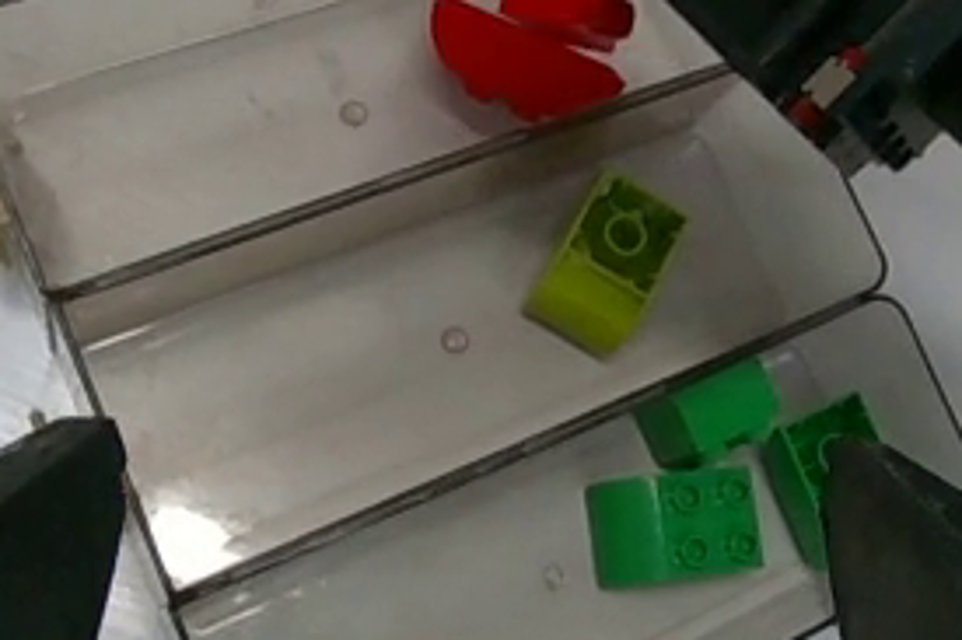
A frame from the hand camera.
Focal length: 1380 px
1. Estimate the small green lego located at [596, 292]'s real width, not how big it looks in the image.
Just about 3 centimeters.
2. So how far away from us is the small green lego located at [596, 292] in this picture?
Estimated at 42 centimeters.
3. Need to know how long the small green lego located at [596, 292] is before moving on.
Best guess, 5 centimeters.
